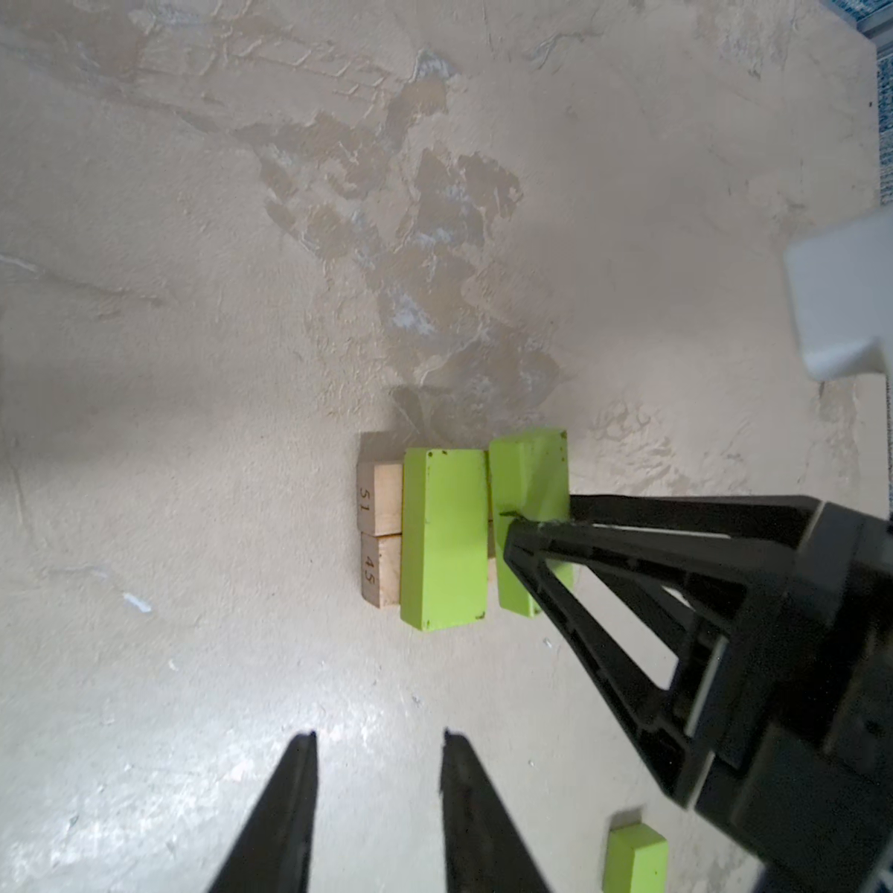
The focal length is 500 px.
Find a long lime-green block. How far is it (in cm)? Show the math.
Location: (629, 845)
Opposite edges: (606, 856), (667, 861)
Size in pixels = sqrt((667 - 606)**2 + (861 - 856)**2) = 61 px
Physical size ~ 3.4 cm
Distance from the camera = focal length * physical size / size in pixels = 500 * 3.4 / 61 = 27.9 cm
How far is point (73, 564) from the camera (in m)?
0.149
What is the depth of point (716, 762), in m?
0.118
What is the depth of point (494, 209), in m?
0.231
